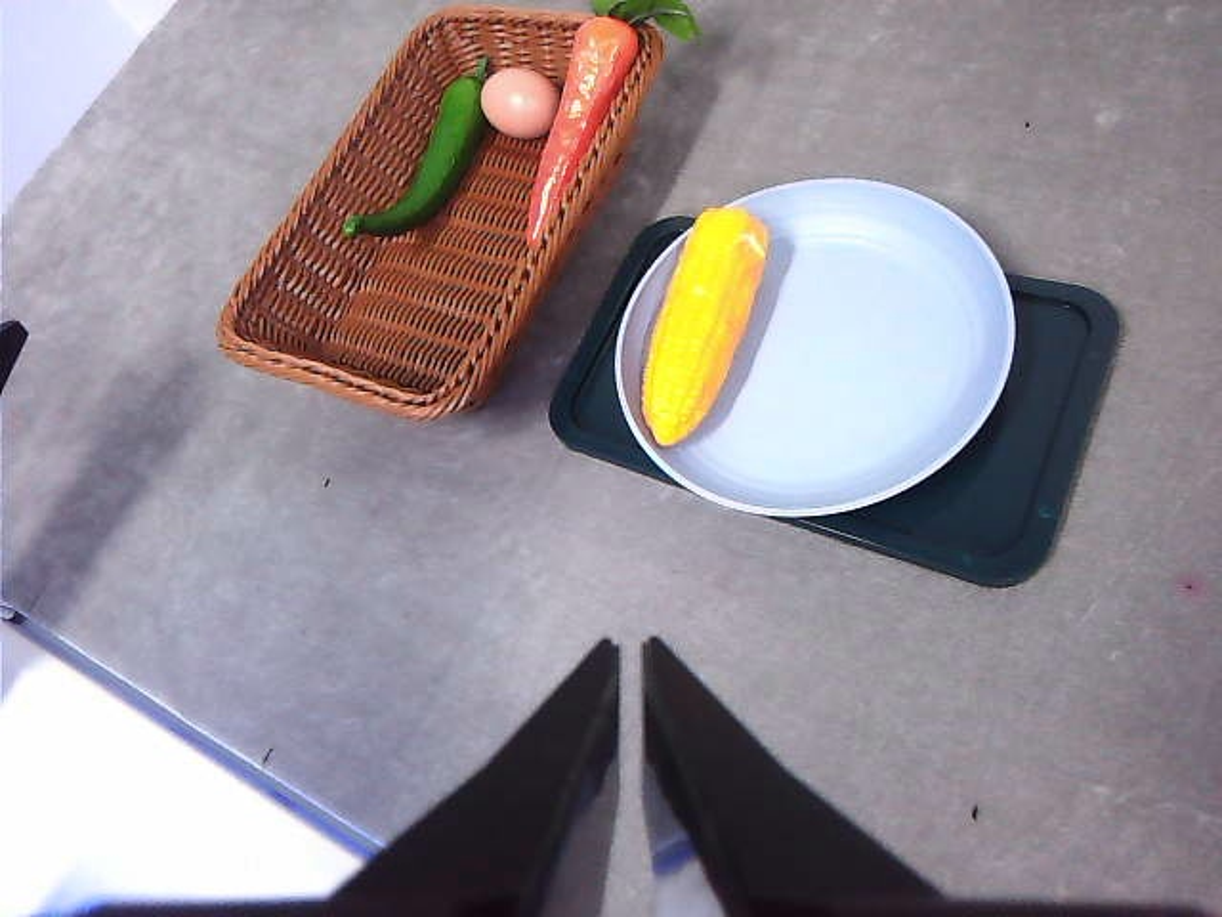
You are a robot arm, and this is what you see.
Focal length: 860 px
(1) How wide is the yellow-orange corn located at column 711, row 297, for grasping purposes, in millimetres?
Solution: Probably around 44 millimetres.
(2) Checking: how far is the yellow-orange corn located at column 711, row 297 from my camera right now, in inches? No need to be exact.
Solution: It's 17 inches away.
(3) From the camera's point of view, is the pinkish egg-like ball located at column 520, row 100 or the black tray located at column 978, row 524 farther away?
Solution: The pinkish egg-like ball is more distant.
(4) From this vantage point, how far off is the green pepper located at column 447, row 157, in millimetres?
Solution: The camera is 564 millimetres from the green pepper located at column 447, row 157.
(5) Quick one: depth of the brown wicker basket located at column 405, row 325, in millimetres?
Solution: 543 millimetres or so.
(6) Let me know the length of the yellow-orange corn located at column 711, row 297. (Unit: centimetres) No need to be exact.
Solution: 13 centimetres end to end.
